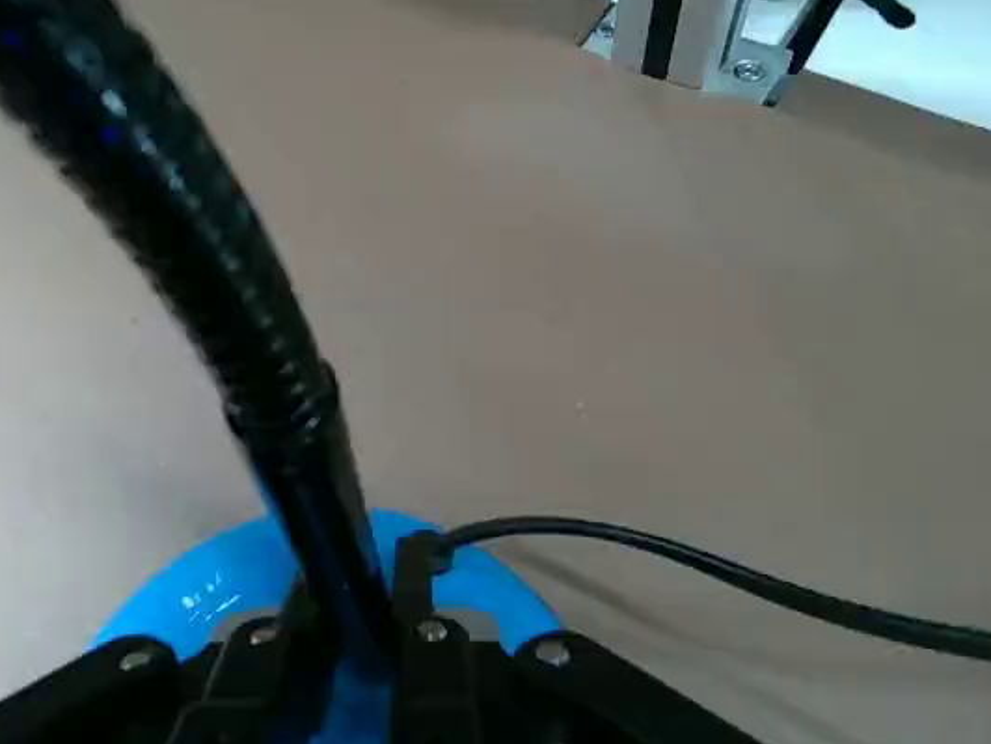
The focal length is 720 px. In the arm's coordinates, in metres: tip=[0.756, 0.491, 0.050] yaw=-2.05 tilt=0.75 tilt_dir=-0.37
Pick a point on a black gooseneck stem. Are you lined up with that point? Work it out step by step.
Black gooseneck stem: at (213, 351)
Going straight down, the gripper lands at: (372, 569)
Error right in the image: about 0.002 m
Error up in the image: about -0.013 m (as if seen from straight overhead; perspective puts the point's pixel above the landing spot)
Image right, in the arm's axes = (cos(yaw), sin(yaw)) = (cos(-2.05), sin(-2.05)) = (-0.461, -0.887)
Image up, in the arm's axes = (-sin(yaw), cos(yaw)) = (0.887, -0.461)
Move = error right * image right + error up * image up = 0.002 * (-0.461, -0.887) + (-0.013) * (0.887, -0.461) = (-0.012, 0.004) m
Goal = tip + move = (0.756, 0.491) + (-0.012, 0.004) = (0.744, 0.495) m
Length of the move = sqrt((-0.012)^2 + 0.004^2) = 0.013 m
Lined up (within 0.02 m)? 0.013 < 0.02, so yes
